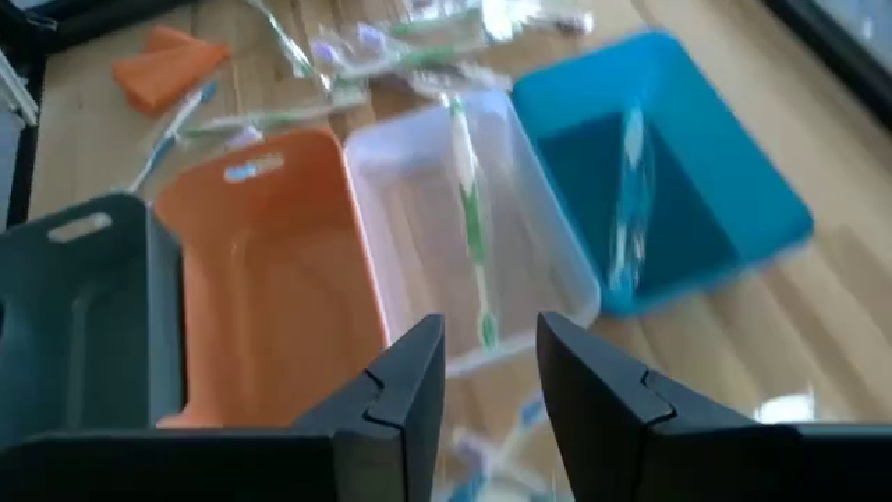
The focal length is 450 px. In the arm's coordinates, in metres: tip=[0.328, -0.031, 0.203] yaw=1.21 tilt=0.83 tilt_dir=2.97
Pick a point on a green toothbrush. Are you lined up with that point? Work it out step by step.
Green toothbrush: pixel (471, 222)
Going straight down, the gripper lands at: (537, 418)
Offset right in the picture ~ -0.035 m
Offset up in the picture ~ 0.127 m
Picture right, in the arm's axes = (cos(yaw), sin(yaw)) = (cos(1.21), sin(1.21)) = (0.353, 0.936)
Picture up, in the arm's axes = (-sin(yaw), cos(yaw)) = (-0.936, 0.353)
Move = offset right * picture right + offset up * picture up = -0.035 * (0.353, 0.936) + 0.127 * (-0.936, 0.353) = (-0.131, 0.012) m
Goal = tip + move = (0.328, -0.031) + (-0.131, 0.012) = (0.197, -0.019) m
Length of the move = sqrt((-0.131)**2 + 0.012**2) = 0.132 m
Lined up (within 0.02 m)? 0.132 >= 0.02, so no
